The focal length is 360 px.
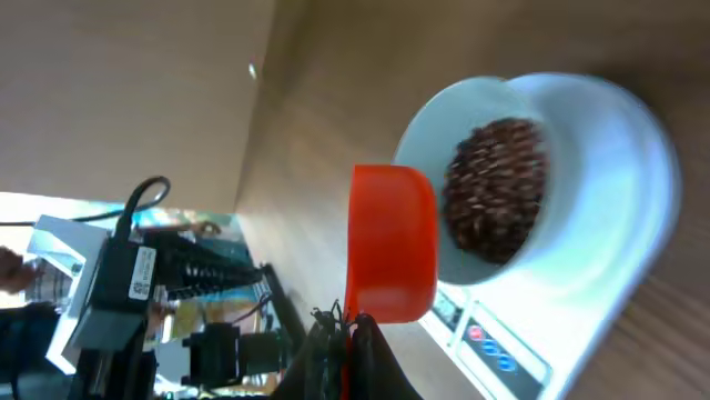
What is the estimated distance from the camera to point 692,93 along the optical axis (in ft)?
0.620

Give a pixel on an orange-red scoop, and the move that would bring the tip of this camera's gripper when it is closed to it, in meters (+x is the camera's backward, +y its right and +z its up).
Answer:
(391, 245), offset (-0.018, 0.012, 0.021)

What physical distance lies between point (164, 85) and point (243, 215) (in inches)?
14.16

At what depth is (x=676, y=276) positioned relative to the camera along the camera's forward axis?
187 millimetres

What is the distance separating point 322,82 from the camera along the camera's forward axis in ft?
1.932

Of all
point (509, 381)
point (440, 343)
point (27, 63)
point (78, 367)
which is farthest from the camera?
point (27, 63)

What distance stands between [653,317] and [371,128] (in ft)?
1.086

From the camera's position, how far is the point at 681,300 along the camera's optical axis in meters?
0.185

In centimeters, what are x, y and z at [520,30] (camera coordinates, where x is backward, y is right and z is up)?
(-28.1, 13.3, 13.2)

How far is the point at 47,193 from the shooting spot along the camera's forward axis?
0.843 m

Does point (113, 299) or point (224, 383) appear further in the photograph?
point (224, 383)

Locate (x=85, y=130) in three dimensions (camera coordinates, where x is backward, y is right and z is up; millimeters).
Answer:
(-820, -611, 157)

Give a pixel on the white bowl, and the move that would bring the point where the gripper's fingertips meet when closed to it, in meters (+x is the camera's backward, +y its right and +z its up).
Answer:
[487, 100], offset (-0.125, 0.083, 0.095)

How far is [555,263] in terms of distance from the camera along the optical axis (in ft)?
0.671

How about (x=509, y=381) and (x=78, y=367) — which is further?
(x=509, y=381)

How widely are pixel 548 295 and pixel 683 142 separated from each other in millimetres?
109

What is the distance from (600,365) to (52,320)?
1.074 feet

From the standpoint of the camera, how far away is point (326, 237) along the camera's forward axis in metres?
0.529

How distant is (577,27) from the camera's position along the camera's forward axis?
24.3 centimetres
